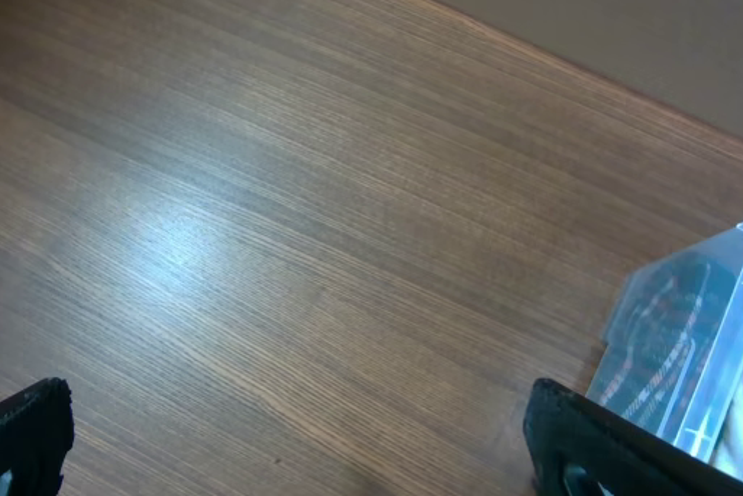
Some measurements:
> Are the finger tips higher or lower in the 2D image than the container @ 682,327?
The finger tips are lower in the 2D image.
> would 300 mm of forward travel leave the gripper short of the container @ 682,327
No.
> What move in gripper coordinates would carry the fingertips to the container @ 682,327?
Measured from the fingertips in the tool frame, the container @ 682,327 lies 218 mm to the right, 92 mm down and 146 mm forward.
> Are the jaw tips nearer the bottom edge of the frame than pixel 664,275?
Yes.
